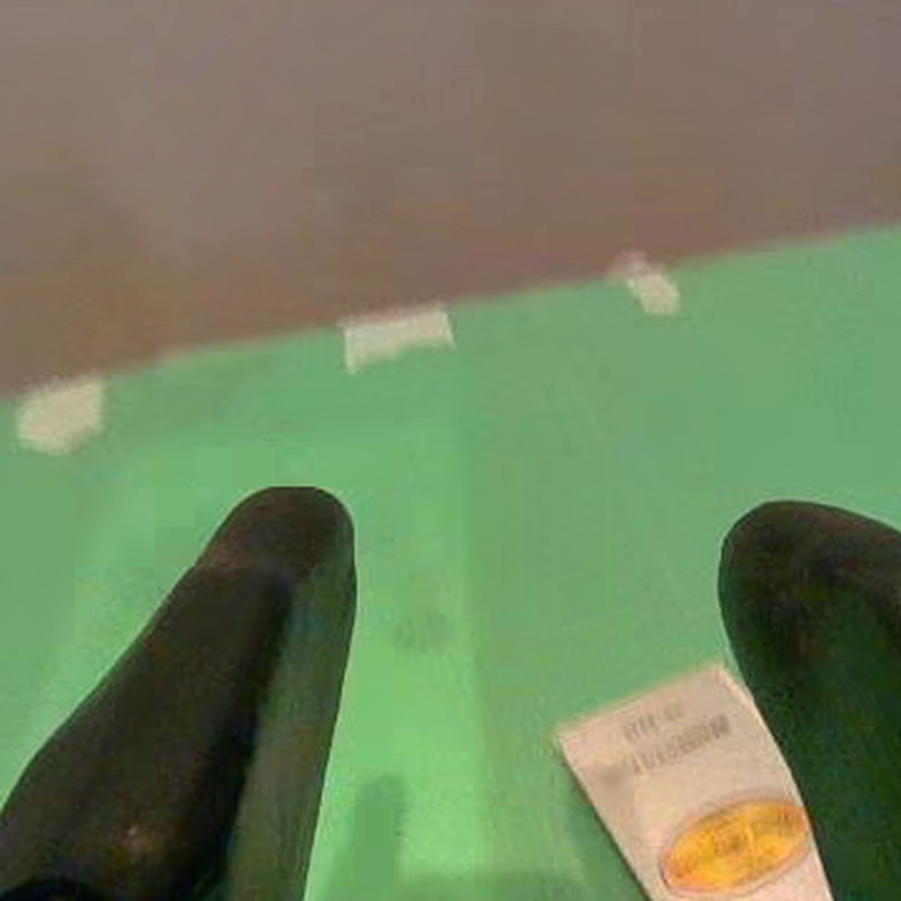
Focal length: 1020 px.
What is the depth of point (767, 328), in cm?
42.7
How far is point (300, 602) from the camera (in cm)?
7.6
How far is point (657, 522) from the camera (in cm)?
34.9
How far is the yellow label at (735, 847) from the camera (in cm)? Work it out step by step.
Physical size: about 1.9 cm
Endpoints: (724, 809), (746, 886)
Size in the image = sqrt((746 - 724)^2 + (886 - 809)^2) = 80 px
Depth = focal length * physical size / size in the image = 1020 * 1.9 / 80 = 24.2 cm
